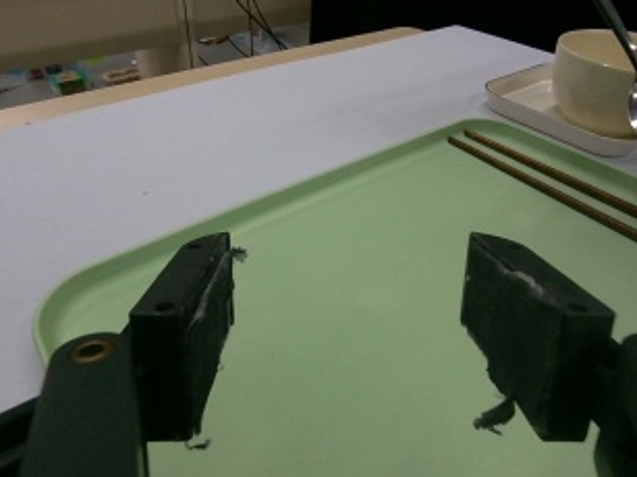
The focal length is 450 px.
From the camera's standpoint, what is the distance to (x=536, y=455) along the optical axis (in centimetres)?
17.9

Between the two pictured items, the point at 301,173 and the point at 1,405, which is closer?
the point at 1,405

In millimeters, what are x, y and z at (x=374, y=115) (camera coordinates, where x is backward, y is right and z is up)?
(-420, 52, 115)

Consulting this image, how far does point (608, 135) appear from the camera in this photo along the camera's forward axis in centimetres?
38.2

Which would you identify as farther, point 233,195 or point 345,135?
point 345,135

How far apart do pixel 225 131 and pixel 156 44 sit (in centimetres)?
134.2

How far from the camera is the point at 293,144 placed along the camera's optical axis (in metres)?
0.37

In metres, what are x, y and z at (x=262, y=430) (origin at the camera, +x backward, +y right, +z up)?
(-0.182, -0.023, -0.077)

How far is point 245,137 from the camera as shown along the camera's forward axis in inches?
14.76

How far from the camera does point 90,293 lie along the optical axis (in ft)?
0.75

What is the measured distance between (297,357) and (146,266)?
4.00 inches

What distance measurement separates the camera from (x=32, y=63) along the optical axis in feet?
4.29

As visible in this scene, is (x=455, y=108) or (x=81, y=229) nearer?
(x=81, y=229)

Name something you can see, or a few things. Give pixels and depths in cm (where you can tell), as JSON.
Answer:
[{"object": "green tray", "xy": [341, 256], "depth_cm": 26.4}, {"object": "cream cup", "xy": [619, 75], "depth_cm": 34.6}, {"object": "small white dish", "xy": [521, 90]}]

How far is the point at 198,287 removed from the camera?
0.255 ft

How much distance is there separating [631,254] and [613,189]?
73 mm

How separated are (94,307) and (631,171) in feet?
1.31

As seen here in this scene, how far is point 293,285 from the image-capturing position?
0.798ft
